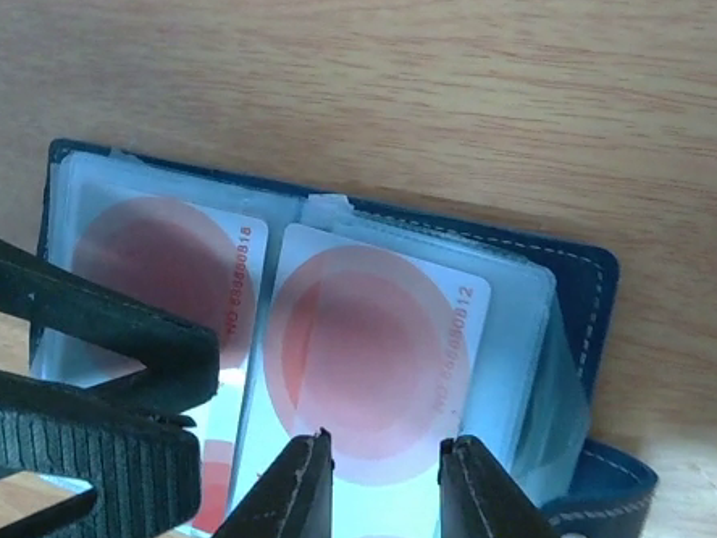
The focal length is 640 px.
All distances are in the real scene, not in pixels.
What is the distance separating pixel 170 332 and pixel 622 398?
9.8 centimetres

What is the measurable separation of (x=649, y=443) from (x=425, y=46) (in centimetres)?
9.9

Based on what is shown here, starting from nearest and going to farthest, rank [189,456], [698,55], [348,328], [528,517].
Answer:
[528,517] < [189,456] < [698,55] < [348,328]

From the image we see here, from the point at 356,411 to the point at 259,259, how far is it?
42 millimetres

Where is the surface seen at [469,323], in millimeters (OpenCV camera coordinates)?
(23, 11, 130)

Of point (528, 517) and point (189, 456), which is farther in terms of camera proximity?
point (189, 456)

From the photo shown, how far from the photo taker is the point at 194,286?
6.29 inches

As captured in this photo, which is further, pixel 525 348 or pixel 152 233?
pixel 152 233

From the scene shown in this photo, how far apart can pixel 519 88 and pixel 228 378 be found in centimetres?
9.8

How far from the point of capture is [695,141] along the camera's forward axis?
12.2 cm

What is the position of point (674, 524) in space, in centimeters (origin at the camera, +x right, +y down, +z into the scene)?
(6.6, 5.3, 13.2)

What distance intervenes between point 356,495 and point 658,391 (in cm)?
6.9

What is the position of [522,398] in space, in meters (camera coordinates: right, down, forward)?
(0.033, 0.026, 0.127)

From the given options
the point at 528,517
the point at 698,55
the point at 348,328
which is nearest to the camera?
the point at 528,517

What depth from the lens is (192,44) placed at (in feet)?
0.551

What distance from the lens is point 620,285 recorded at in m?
0.131

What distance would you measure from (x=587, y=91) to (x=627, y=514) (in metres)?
0.083

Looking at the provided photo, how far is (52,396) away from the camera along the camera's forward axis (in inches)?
3.75

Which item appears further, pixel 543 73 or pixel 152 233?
pixel 152 233

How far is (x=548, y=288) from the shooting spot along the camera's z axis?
124mm

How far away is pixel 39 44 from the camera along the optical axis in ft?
0.624

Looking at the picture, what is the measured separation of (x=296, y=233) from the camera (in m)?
0.150

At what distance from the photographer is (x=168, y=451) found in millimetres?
98
